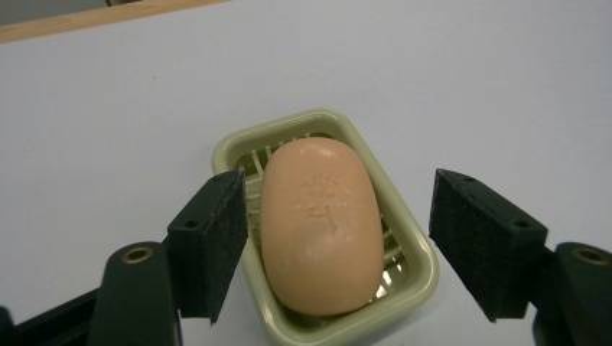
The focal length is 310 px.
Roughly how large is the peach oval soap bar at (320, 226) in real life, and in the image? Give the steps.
True span ≈ 8.1 cm
Opposite edges: (313, 137), (327, 313)
Span in pixels = √((327 − 313)² + (313 − 137)²) = 177 px
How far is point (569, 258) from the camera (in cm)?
6.1
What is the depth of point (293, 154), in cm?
15.3
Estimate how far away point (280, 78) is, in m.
0.249
